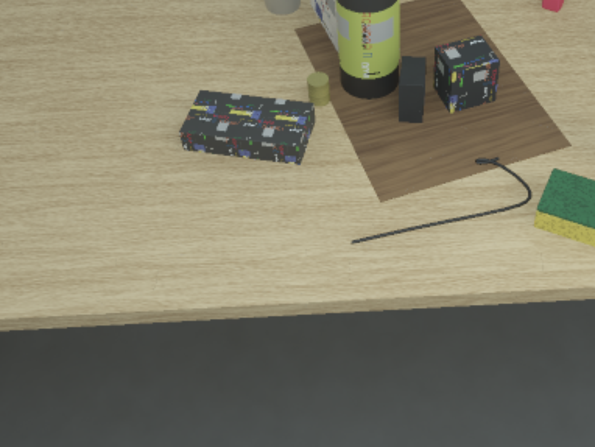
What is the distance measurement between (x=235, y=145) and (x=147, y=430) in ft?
2.517

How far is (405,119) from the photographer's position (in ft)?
3.786

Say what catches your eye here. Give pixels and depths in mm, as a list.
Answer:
- box (411,89): 1109 mm

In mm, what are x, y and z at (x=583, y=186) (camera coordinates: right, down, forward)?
(358, -46, 1009)

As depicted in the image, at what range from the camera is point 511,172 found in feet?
3.535

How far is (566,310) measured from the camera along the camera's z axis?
1743 millimetres

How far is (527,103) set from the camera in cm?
116.4

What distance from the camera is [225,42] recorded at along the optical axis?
1.310 metres

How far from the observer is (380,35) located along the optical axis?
3.636ft

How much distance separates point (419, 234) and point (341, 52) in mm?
301

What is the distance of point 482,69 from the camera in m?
1.115

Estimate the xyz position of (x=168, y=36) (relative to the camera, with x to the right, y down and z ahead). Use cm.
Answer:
(-20.6, -30.1, 133.1)

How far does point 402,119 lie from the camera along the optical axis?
3.789 feet
